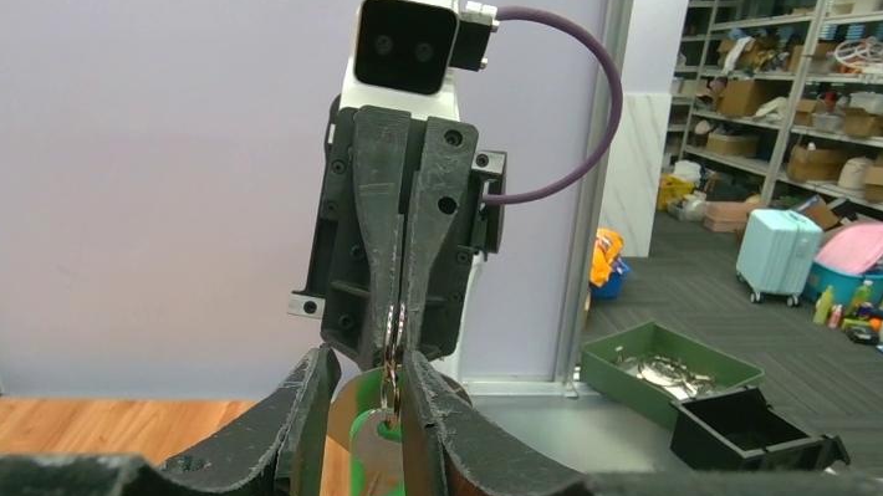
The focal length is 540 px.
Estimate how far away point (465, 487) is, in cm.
6.3
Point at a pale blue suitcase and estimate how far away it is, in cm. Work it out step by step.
Position in the image: (781, 239)
Edge pixels: (765, 294), (790, 211)
Size in pixels = sqrt((790 - 765)^2 + (294 - 211)^2) = 87 px
True size ≈ 51.1 cm
Depth = focal length * true size / size in pixels = 540 * 51.1 / 87 = 317.2 cm
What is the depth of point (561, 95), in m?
0.745
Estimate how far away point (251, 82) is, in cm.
75.2
